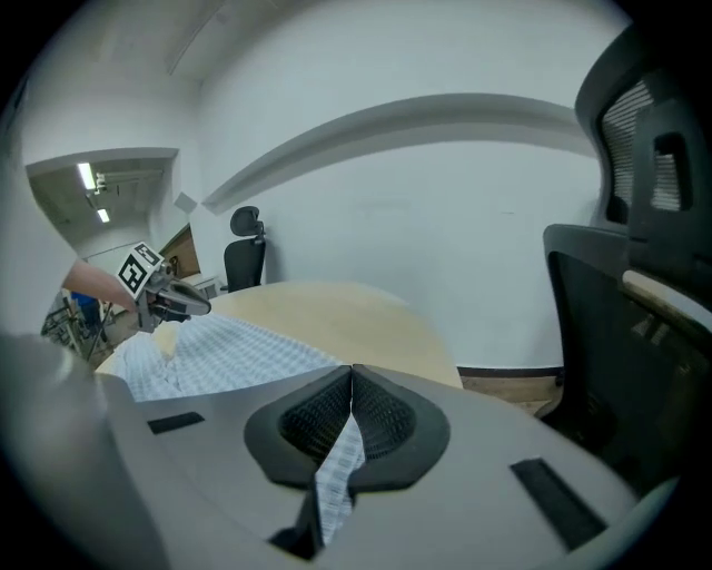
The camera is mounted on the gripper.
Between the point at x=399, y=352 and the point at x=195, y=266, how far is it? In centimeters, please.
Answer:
That's roughly 312 centimeters.
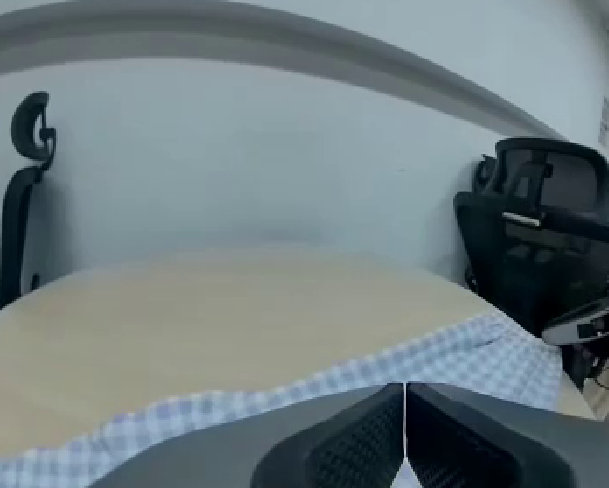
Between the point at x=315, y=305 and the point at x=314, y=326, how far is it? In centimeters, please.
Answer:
That's roughly 6 centimeters.
